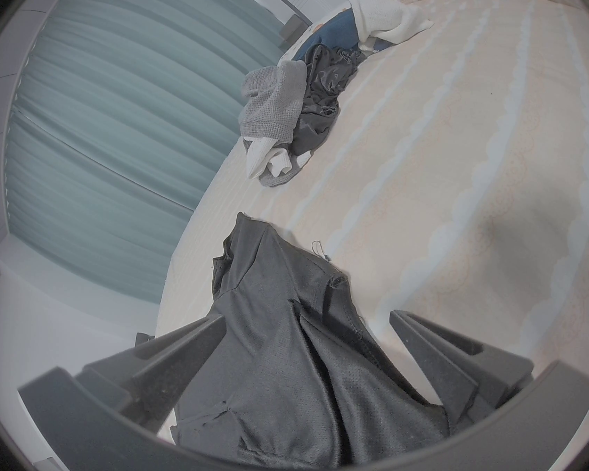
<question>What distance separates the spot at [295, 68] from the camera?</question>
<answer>~0.232 meters</answer>
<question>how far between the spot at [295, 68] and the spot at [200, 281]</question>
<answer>~0.530 meters</answer>
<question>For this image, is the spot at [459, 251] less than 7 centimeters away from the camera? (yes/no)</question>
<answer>No</answer>
